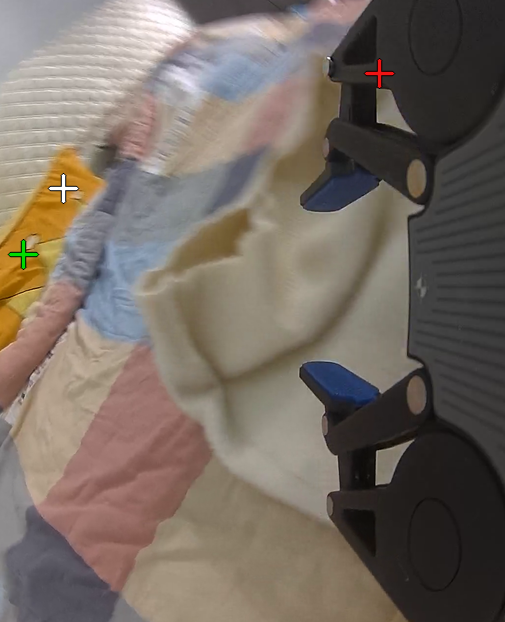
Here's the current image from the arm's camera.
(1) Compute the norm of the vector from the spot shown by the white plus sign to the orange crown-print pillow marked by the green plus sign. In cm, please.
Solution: 20.9 centimetres
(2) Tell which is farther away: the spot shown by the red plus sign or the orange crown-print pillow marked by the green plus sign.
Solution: the orange crown-print pillow marked by the green plus sign
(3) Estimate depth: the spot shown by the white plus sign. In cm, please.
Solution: 82.4 centimetres
